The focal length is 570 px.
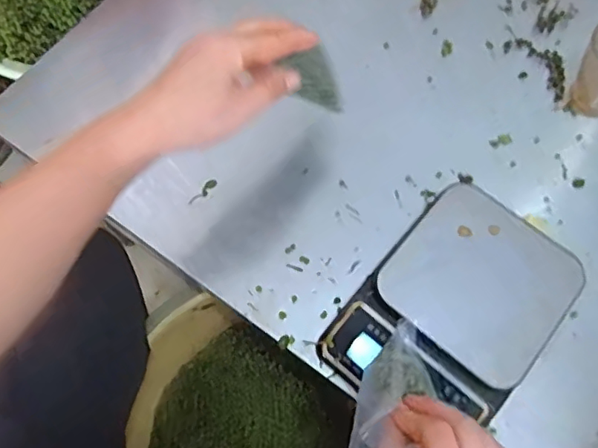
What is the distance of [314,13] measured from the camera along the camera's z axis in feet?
2.186

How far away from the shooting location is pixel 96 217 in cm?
39.6

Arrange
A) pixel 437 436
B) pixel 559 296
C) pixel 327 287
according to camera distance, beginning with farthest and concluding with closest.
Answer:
pixel 327 287 > pixel 559 296 > pixel 437 436

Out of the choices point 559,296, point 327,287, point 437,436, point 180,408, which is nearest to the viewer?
point 437,436

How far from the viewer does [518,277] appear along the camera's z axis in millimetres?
510

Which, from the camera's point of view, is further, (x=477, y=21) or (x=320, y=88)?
(x=477, y=21)

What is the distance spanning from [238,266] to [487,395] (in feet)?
0.835

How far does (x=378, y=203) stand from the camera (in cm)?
58.8

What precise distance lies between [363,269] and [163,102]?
0.268 metres

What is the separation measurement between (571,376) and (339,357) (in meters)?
0.215

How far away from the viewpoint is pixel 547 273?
0.508 meters

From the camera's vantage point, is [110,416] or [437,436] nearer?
[437,436]

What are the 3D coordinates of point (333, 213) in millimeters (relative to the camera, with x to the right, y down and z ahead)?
(35, -11, 585)

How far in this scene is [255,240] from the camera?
0.588 metres

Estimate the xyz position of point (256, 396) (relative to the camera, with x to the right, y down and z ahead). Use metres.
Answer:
(-0.051, 0.208, 0.699)

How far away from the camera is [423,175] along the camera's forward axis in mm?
601

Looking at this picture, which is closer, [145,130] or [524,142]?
[145,130]

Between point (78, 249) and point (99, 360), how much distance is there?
218mm

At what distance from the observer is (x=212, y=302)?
652 mm

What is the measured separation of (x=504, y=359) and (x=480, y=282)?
0.068m

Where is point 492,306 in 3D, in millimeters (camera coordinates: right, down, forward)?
(168, 72, 503)

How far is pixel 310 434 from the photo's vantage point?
2.232 feet

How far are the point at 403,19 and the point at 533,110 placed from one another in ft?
0.597
